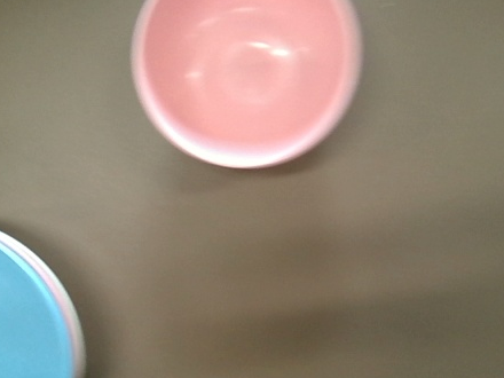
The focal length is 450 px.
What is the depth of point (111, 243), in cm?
34.3
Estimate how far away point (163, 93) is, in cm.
29.4
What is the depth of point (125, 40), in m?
0.328
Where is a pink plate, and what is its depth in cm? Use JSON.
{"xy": [246, 48], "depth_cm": 31.6}
